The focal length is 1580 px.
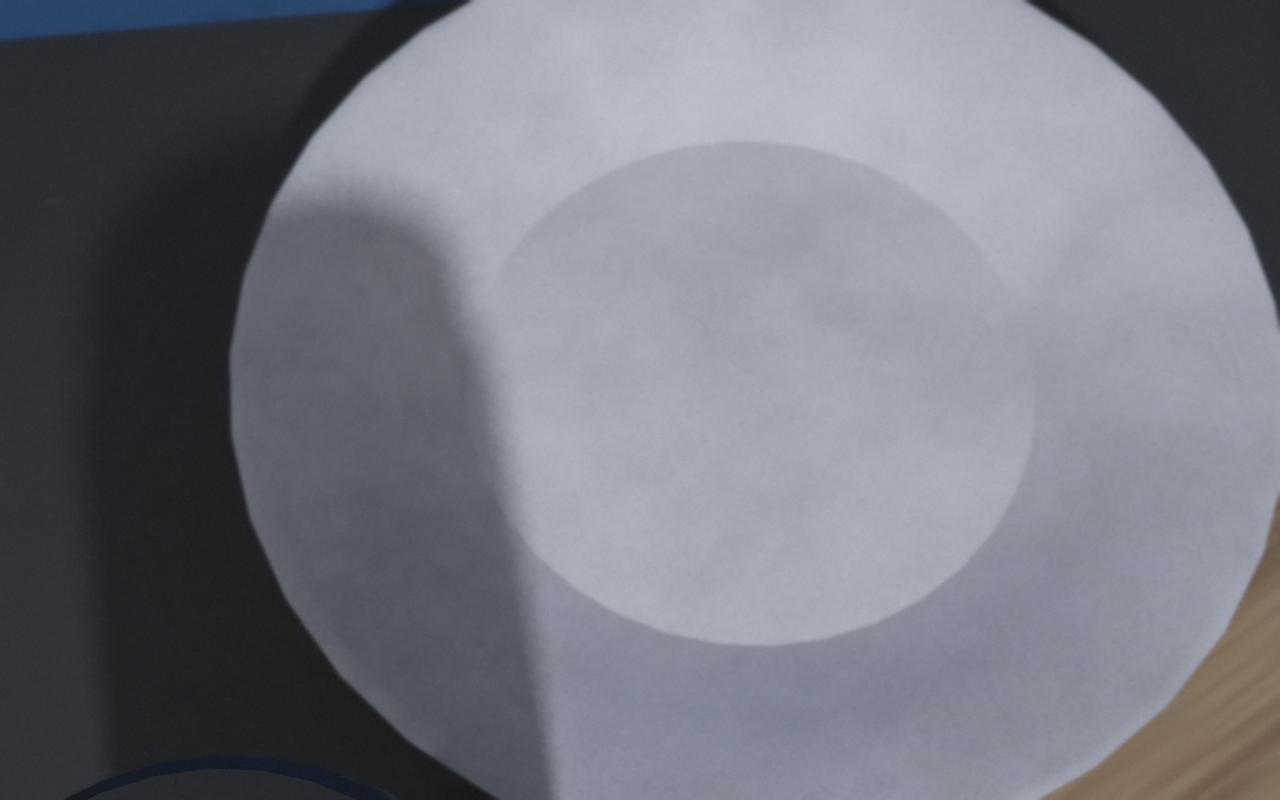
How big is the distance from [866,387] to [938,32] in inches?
3.34

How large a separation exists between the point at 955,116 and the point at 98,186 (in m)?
0.193

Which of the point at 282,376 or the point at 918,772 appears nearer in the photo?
the point at 918,772

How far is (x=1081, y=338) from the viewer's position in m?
0.326

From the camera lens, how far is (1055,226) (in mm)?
337

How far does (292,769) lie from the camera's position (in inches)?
6.91

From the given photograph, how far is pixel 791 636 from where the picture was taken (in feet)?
0.991

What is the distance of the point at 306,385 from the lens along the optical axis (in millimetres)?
313

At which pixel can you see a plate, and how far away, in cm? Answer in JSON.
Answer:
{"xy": [758, 399], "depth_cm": 32.5}

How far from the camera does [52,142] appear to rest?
364mm

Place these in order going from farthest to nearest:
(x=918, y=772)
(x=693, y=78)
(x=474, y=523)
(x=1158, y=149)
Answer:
(x=693, y=78)
(x=1158, y=149)
(x=474, y=523)
(x=918, y=772)

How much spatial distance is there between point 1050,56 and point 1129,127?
0.078 ft

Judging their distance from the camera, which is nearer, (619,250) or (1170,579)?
(1170,579)

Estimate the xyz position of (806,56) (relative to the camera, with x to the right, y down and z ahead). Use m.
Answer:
(0.037, -0.077, 0.355)

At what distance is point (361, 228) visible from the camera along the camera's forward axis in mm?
332

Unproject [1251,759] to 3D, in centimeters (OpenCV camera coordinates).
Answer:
(11.4, 6.7, 29.4)

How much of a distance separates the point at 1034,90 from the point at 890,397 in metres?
0.077

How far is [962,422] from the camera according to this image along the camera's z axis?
1.057ft
